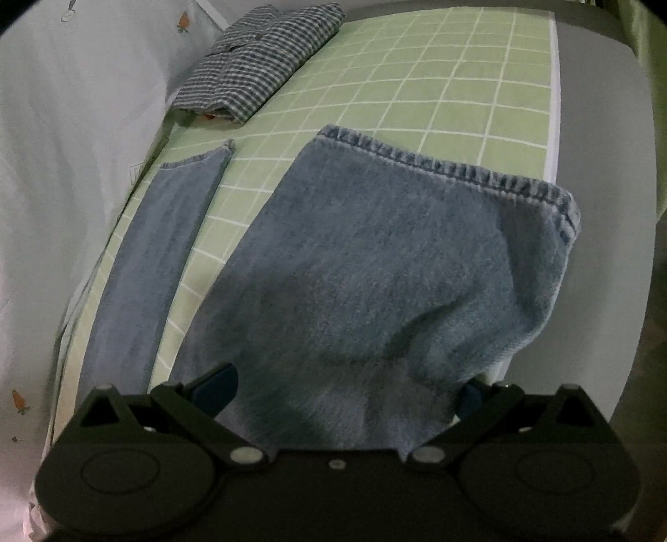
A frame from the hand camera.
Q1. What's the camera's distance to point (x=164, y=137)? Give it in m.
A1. 0.481 meters.

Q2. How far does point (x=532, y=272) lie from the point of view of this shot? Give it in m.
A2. 0.137 meters.

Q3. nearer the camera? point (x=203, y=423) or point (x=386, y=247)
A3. Point (x=203, y=423).

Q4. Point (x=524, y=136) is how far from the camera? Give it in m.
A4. 0.169 meters.

